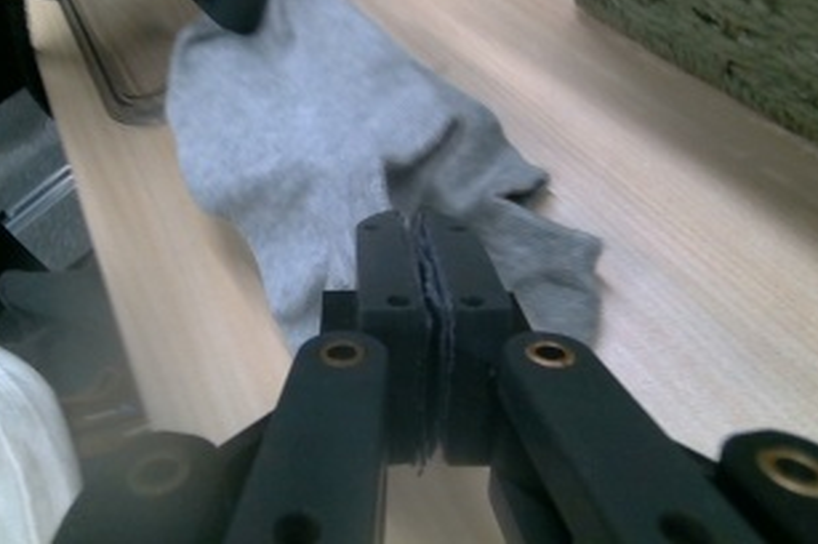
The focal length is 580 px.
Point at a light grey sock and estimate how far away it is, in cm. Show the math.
Pixel: (323, 126)
Edges: (246, 238), (465, 96)
Size in the image = sqrt((465 - 246)^2 + (238 - 96)^2) = 261 px
Actual size: about 7.7 cm
Depth = focal length * actual size / size in the image = 580 * 7.7 / 261 = 17.1 cm
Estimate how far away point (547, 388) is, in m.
0.063
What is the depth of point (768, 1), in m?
0.140
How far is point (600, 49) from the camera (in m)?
0.194
